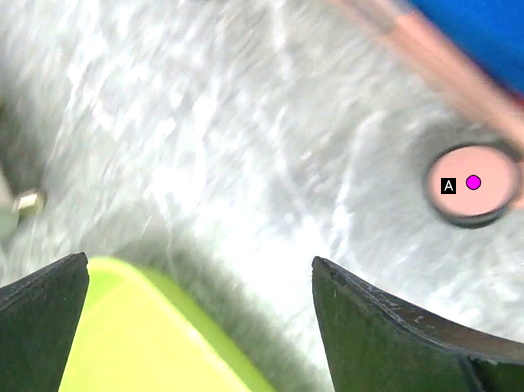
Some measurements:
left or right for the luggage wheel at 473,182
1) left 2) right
2) right

